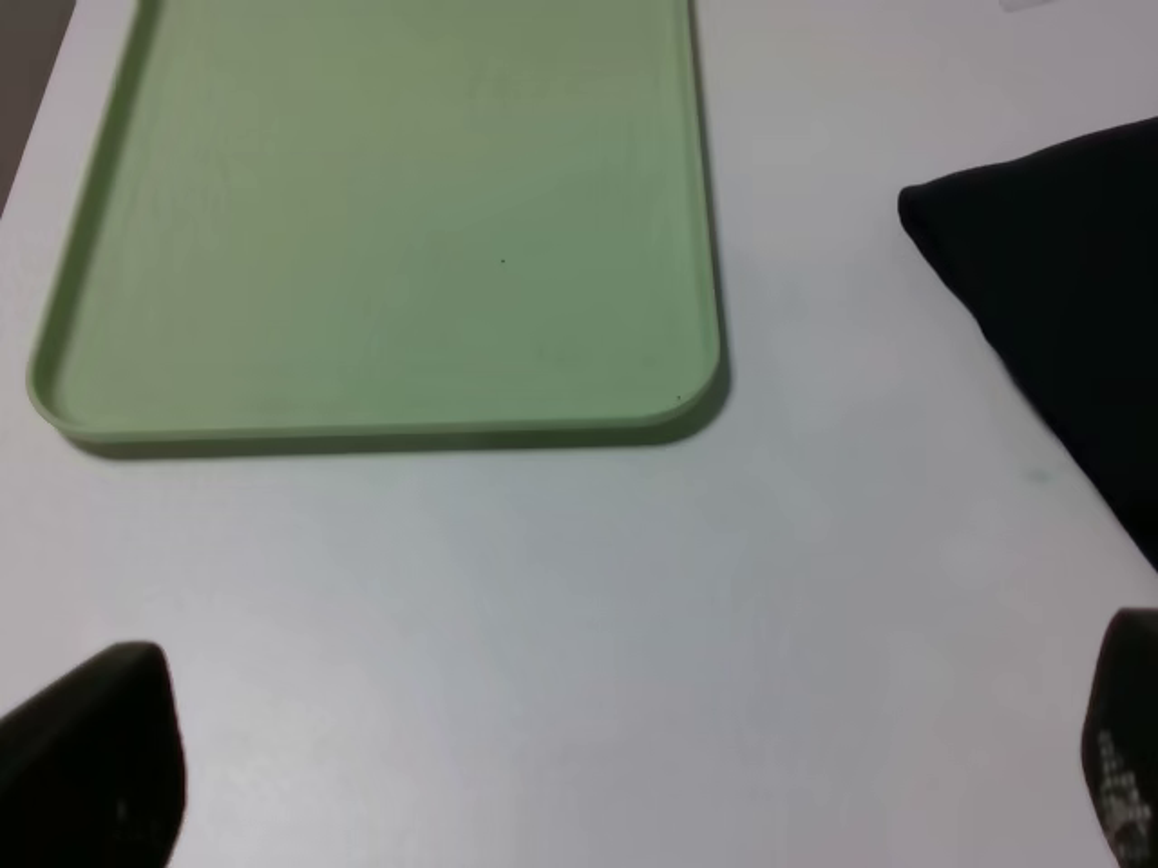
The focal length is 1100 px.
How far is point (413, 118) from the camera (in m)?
0.501
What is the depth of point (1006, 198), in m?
0.442
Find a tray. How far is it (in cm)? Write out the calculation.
Position in the image: (382, 201)
Endpoints: (71, 228), (711, 228)
Size in pixels = 711 - 71 = 640 px
True size ≈ 26.8 cm
Distance from the camera = focal length × true size / size in pixels = 1100 × 26.8 / 640 = 46.1 cm
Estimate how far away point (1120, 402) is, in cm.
39.3
